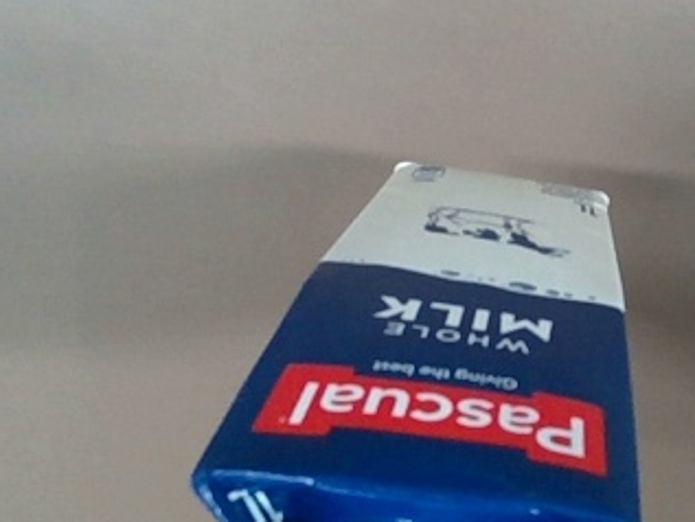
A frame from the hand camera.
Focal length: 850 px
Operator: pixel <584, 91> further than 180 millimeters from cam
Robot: Yes.
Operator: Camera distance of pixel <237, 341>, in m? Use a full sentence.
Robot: The range from the camera to pixel <237, 341> is 0.484 meters.
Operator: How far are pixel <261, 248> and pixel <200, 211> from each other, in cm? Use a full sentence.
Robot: As the crow flies, pixel <261, 248> to pixel <200, 211> is 3.7 centimeters.
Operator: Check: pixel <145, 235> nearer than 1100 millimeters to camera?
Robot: Yes.
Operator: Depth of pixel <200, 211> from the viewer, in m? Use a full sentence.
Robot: The depth of pixel <200, 211> is 0.466 meters.
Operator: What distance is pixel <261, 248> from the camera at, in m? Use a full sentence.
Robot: The distance from the camera to pixel <261, 248> is 0.467 meters.
